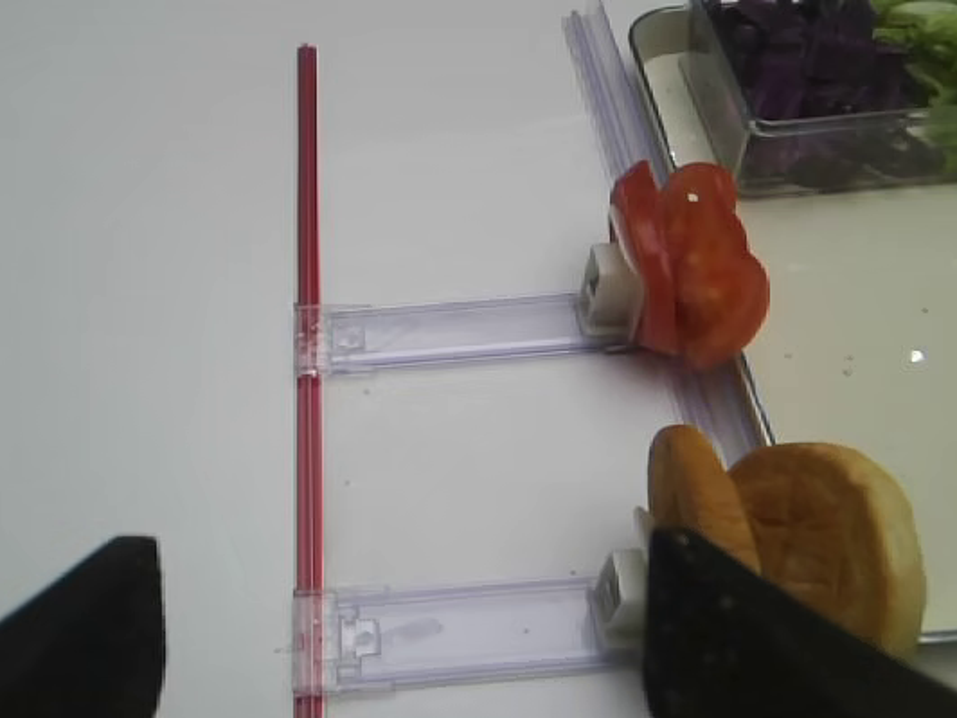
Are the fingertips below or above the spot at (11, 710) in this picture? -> above
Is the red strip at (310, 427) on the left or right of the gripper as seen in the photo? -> left
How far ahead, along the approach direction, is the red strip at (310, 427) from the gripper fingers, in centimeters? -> approx. 25.2 cm
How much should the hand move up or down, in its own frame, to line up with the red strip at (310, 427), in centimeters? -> down: 8.6 cm
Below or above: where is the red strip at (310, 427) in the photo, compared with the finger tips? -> above
